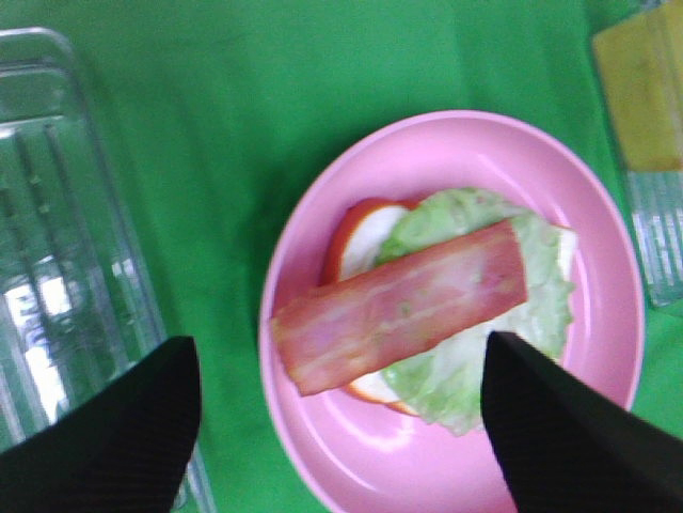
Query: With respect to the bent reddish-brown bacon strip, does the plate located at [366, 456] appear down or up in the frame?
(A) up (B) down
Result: B
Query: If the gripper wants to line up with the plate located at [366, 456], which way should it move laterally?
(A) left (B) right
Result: B
